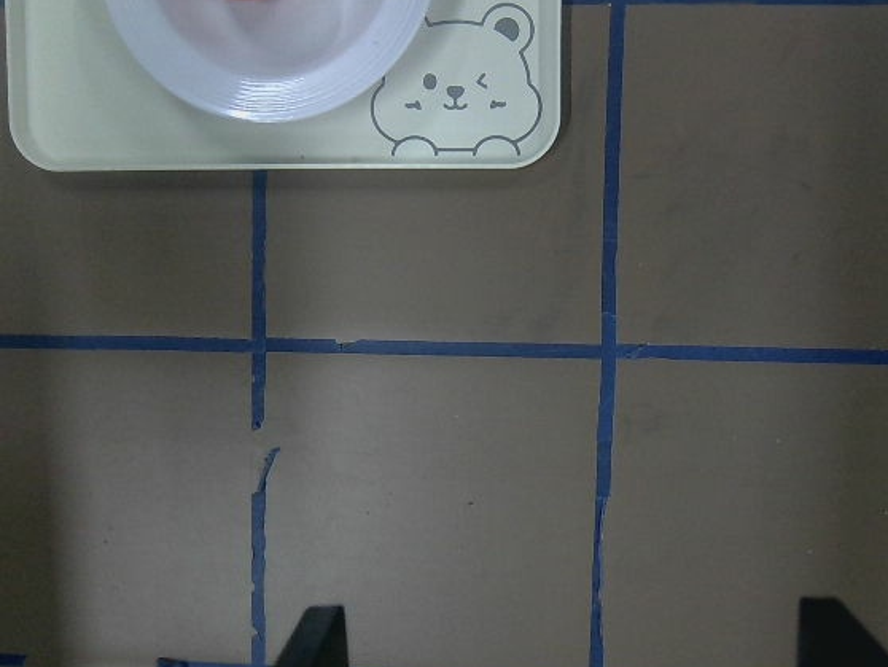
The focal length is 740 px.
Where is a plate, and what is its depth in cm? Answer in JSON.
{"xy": [284, 56], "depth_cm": 50.3}
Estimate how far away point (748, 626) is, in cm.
51.9
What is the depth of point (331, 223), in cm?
50.9
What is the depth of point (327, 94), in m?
0.501
